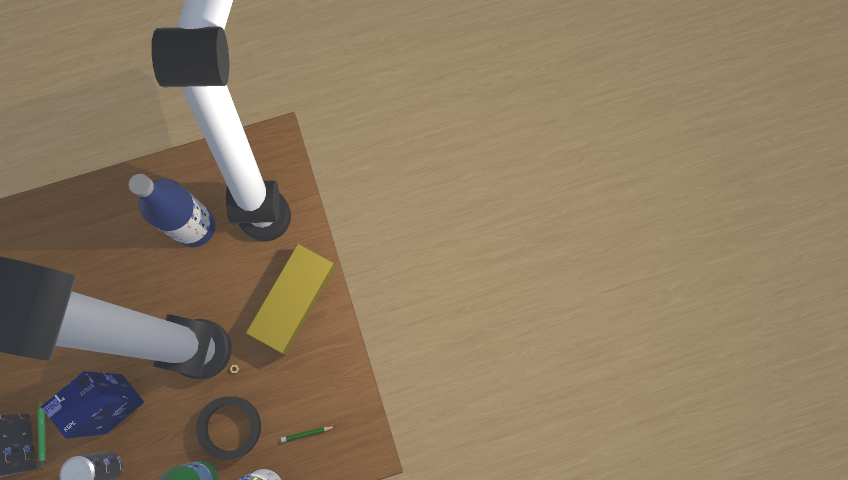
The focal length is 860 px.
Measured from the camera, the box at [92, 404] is one hundred twenty-eight centimetres away.
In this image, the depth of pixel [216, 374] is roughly one hundred forty-five centimetres.
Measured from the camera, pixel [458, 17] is two hundred thirty centimetres away.
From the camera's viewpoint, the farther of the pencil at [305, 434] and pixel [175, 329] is the pencil at [305, 434].
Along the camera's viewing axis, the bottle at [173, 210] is one hundred thirty centimetres out.
